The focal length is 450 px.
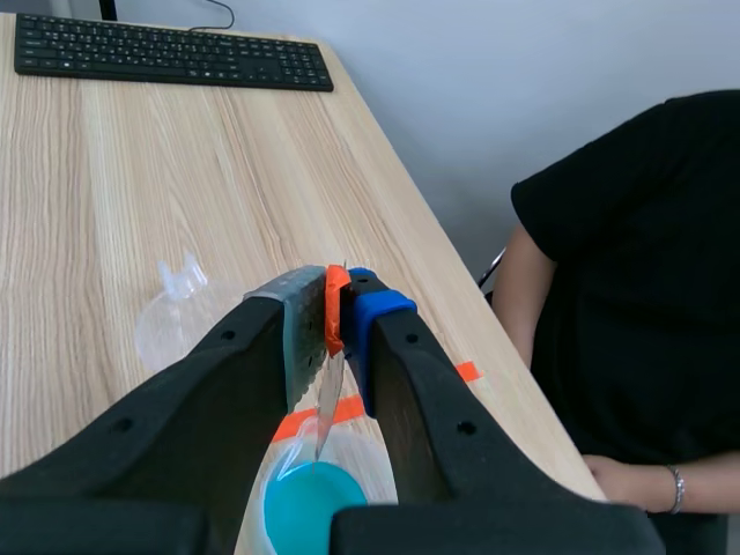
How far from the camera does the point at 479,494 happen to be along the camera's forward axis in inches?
2.17

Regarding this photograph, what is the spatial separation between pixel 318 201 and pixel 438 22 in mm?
400

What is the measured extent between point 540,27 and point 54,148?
69.0cm

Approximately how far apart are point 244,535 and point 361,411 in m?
0.138

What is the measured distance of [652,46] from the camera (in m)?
0.669

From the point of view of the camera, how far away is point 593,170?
0.581 m

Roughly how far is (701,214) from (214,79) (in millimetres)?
653

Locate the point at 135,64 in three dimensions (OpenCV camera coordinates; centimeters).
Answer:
(-33.2, -29.0, 61.4)

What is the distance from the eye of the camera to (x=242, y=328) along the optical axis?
0.298 ft

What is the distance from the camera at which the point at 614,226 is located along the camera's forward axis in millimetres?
583

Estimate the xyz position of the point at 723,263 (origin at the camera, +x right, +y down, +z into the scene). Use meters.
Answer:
(0.386, -0.014, 0.499)

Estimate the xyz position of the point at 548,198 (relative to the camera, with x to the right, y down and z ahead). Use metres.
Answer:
(0.242, -0.109, 0.637)

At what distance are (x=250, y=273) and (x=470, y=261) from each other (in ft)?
2.272

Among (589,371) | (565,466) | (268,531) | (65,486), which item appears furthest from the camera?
(589,371)

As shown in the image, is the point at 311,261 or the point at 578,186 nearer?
the point at 311,261

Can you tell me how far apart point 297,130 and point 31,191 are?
1.074ft

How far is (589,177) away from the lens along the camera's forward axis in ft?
1.923

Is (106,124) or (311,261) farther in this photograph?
(106,124)

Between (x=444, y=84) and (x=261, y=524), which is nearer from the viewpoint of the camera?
(x=261, y=524)

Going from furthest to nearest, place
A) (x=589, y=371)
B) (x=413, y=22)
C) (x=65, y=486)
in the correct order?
(x=413, y=22) → (x=589, y=371) → (x=65, y=486)

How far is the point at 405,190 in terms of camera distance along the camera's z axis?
24.91 inches

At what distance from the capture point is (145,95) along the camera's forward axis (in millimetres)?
597

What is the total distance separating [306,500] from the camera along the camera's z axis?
347 millimetres
